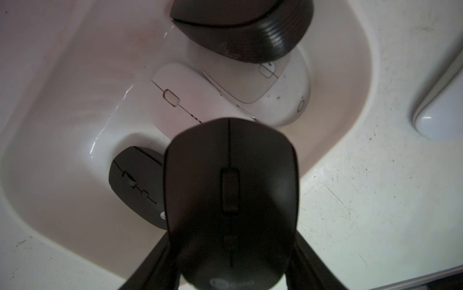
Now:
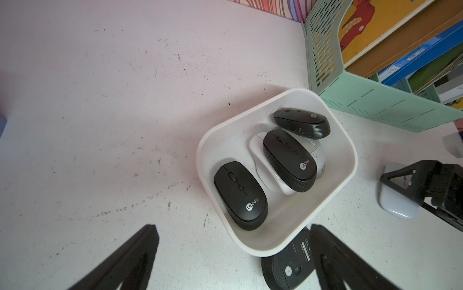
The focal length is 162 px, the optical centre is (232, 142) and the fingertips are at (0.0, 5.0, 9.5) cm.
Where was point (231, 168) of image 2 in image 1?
[124, 163]
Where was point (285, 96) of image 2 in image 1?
out of view
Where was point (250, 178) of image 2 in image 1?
[155, 173]
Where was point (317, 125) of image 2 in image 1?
[270, 21]
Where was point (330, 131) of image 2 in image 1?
[312, 16]
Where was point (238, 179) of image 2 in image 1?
[137, 181]
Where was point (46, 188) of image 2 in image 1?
out of view
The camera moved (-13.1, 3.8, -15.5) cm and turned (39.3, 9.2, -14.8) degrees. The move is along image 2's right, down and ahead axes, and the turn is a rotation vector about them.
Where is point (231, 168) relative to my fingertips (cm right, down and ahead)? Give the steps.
Same point in image 1: (124, 163)
Lens distortion: small
With the camera's turn undone = (124, 163) rotated by (-39.3, -9.2, 14.8) degrees = (6, 271)
Disparity in x = 6 - 231 = -225 px
Pixels from centre = 6 - 232 = -226 px
Depth = (focal length * move right - pixels from centre * move ahead) / disparity = (162 * (-13.1) - (-226) * (-15.5)) / (-225) = (-2122.2 - 3503) / (-225) = -5625.2 / (-225) = 25.0 cm
Right of the camera: about -0.1 cm
Down from the camera: about 3.7 cm
From the fingertips = (right, down, depth) - fingertips = (-0.1, 3.7, 25.0) - (0.0, 5.0, 9.5) = (-0.1, -1.3, 15.5) cm
Between the fingers? no
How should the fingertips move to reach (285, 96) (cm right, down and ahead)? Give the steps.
Same point in image 1: out of view, so can't triangulate
Depth by eye: about 28.3 cm
Right of the camera: about 9.2 cm
Down from the camera: about -7.5 cm
From the fingertips = (right, down, depth) - fingertips = (9.2, -7.5, 28.3) - (0.0, 5.0, 9.5) = (9.2, -12.5, 18.8) cm
Between the fingers? no
